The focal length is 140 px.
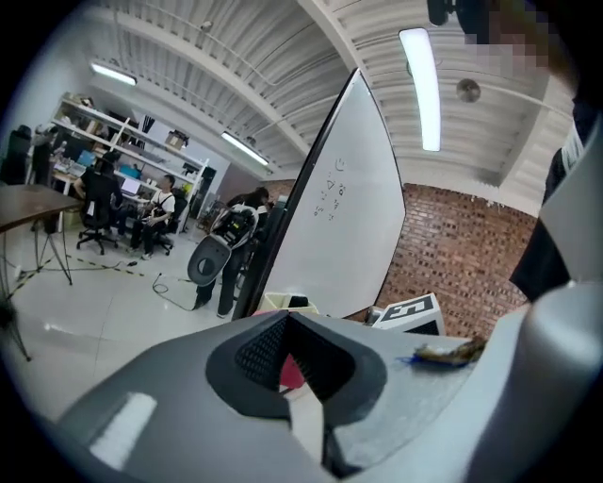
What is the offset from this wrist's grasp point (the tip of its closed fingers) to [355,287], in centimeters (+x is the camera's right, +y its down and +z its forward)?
(24.2, 18.2, 54.0)

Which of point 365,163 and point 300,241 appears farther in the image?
point 365,163

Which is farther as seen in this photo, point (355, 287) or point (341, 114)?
point (355, 287)

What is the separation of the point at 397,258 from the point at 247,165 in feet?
11.965

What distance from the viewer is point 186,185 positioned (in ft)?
6.651

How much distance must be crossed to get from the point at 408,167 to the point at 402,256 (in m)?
1.343

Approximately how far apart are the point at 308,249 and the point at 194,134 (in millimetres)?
3619

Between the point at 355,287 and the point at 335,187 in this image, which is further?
the point at 355,287

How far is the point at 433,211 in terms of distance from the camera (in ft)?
4.648

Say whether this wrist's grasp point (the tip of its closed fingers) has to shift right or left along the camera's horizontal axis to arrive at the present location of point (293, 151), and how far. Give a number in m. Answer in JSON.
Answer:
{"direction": "left", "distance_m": 0.224}

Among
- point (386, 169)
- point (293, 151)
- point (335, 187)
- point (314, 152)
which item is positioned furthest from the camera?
point (293, 151)

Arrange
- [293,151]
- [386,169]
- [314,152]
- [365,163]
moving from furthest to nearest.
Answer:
[293,151], [386,169], [365,163], [314,152]

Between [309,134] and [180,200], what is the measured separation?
7.914 ft

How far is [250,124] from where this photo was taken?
211.1cm

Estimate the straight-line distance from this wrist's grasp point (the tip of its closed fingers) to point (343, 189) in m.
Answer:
0.350

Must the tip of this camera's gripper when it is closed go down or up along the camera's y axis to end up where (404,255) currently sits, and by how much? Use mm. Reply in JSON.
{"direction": "down", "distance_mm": 150}

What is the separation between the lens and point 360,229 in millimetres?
525

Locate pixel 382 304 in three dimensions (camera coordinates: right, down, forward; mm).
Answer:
(969, 806, 1537)

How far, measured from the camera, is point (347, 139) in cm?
33.8

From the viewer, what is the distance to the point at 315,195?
1.044ft

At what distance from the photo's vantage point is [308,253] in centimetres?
35.8

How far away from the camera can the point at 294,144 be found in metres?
2.237

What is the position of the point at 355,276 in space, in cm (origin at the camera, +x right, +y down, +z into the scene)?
(23.3, 17.3, 61.5)

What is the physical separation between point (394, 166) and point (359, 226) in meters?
0.505

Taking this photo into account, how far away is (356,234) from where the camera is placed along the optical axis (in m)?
0.512

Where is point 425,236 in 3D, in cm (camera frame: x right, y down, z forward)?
(147.2, -2.8, 143.2)

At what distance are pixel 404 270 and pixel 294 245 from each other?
1.744 metres
